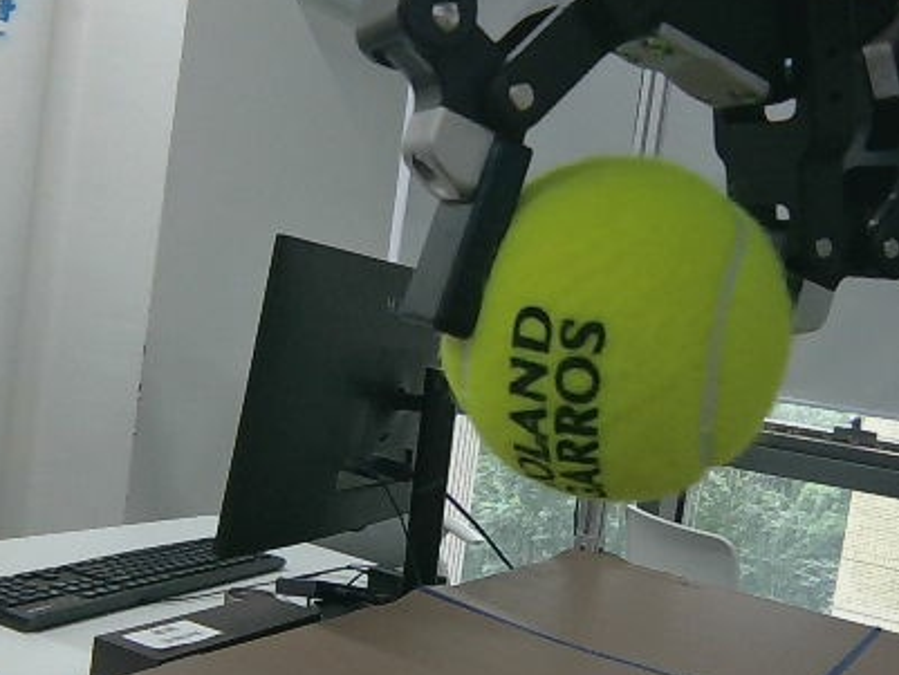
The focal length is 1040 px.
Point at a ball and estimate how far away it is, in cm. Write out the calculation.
Position in the image: (617, 371)
Edges: (545, 483), (712, 186)
Apparent span = sqrt((712 - 545)**2 + (483 - 186)**2) = 341 px
True span ~ 7.2 cm
Distance = focal length * true span / apparent span = 1040 * 7.2 / 341 = 22.0 cm
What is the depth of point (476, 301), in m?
0.213
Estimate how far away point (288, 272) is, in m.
0.989
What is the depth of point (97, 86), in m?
2.248
